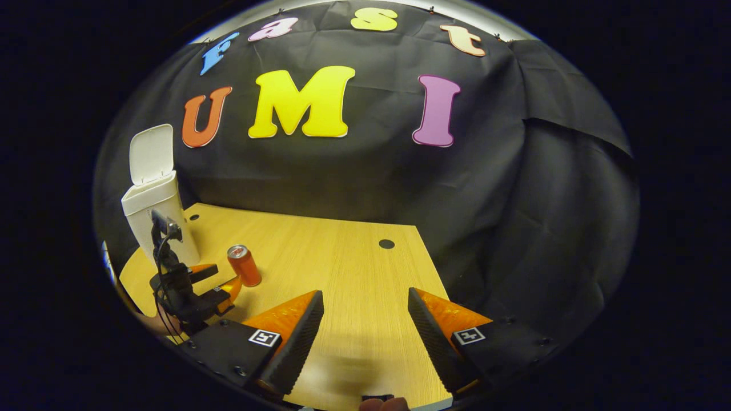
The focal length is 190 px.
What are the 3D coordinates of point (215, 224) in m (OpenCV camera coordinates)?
(-0.596, 0.059, 0.543)

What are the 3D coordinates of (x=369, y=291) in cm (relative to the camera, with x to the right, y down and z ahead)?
(1.0, 22.2, 40.2)

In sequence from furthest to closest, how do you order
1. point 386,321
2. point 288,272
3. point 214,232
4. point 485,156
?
point 485,156
point 214,232
point 288,272
point 386,321

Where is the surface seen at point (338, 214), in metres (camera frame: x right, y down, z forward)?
(-0.105, 0.018, 0.693)

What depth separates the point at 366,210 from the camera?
27.08 inches

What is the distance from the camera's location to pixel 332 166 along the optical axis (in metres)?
0.58

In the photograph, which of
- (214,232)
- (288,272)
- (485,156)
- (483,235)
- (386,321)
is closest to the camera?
(386,321)

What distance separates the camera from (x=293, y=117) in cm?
49.1

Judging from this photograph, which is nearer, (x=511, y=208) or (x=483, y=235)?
(x=511, y=208)

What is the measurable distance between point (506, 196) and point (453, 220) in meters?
0.27

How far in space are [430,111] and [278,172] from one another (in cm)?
56.8

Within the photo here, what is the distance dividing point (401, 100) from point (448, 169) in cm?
31.6

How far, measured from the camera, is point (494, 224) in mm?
649

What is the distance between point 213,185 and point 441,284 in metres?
0.94

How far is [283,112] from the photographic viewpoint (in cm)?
47.8

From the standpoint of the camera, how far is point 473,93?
45.7 cm

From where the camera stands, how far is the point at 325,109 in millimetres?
486

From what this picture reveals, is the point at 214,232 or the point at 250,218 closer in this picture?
the point at 214,232

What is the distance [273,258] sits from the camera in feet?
1.52

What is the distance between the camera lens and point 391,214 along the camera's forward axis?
27.62 inches

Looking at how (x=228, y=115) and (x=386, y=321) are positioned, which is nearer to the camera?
(x=386, y=321)

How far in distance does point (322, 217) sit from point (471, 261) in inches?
28.80

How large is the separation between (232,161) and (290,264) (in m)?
0.50
